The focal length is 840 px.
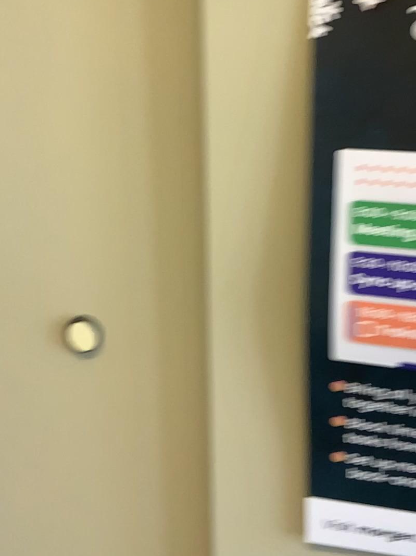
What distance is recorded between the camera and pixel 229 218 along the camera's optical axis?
0.49m

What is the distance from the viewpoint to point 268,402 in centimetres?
51

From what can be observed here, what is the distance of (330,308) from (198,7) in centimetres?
19

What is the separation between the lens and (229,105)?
474 millimetres

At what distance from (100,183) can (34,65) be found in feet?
0.28

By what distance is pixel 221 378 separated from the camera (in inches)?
20.6

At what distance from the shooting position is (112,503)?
62cm

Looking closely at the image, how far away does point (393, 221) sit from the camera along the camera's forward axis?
44cm

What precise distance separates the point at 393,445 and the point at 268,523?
0.11m

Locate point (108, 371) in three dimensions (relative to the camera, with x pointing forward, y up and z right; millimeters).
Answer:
(580, -62, -67)

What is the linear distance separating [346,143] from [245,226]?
3.5 inches

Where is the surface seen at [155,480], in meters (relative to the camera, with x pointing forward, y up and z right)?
(0.59, -0.14, -0.04)

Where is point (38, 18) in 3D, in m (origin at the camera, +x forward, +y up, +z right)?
(0.51, 0.16, -0.10)

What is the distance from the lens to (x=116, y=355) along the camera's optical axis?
22.7 inches

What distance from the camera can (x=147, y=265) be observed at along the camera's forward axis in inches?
20.7

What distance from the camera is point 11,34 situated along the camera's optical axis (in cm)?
52
